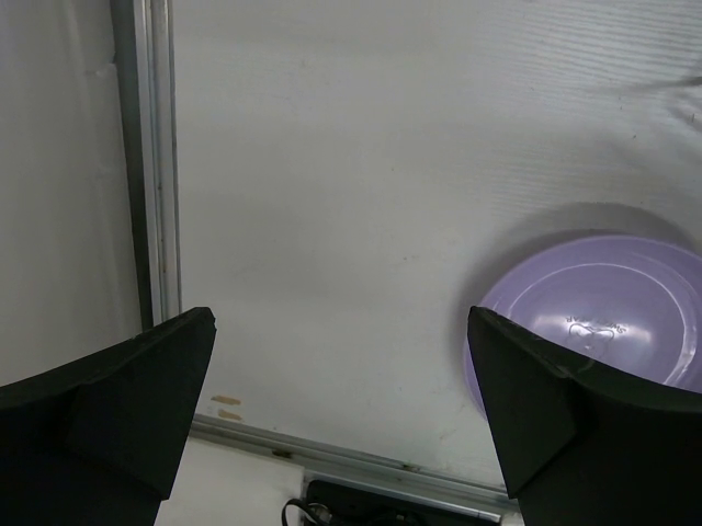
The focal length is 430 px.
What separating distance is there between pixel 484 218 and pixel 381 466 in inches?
10.50

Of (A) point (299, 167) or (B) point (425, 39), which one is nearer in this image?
(B) point (425, 39)

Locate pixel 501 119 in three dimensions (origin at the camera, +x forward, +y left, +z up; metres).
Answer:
(0.298, -0.103, 0.104)

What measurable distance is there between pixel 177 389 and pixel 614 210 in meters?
0.31

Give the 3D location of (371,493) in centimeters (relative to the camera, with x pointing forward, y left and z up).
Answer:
(44.3, -1.8, -23.3)

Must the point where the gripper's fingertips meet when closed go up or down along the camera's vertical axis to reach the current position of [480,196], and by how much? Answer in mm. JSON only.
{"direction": "up", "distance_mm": 70}

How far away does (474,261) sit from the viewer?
33.6 cm

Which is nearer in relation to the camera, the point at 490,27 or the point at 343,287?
the point at 490,27

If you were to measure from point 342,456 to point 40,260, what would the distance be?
1.057ft

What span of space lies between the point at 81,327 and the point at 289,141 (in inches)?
10.23

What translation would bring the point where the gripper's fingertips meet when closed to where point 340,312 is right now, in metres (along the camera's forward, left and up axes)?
(0.225, 0.006, -0.022)

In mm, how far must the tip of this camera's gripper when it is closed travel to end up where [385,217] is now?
199

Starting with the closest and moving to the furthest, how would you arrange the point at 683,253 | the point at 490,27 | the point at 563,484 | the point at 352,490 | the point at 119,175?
the point at 563,484, the point at 490,27, the point at 683,253, the point at 119,175, the point at 352,490

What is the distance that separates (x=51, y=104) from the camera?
0.32m

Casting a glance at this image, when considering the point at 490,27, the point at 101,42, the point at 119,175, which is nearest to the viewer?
the point at 490,27

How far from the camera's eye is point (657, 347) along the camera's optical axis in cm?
33.1

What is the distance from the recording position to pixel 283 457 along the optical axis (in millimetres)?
441

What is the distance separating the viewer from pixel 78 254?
1.232ft

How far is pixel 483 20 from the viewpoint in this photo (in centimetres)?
28.0

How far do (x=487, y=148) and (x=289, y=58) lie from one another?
158mm

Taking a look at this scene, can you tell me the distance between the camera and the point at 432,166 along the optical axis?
318mm

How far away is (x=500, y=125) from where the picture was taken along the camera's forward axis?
299 mm

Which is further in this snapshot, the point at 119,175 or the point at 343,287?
the point at 119,175

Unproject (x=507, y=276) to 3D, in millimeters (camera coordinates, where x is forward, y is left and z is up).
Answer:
(335, -120, -6)

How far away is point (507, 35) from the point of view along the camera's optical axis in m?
0.28

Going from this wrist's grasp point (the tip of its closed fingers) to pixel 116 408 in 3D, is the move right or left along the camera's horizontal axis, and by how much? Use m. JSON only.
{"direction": "left", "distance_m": 0.047}

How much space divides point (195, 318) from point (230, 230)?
0.788ft
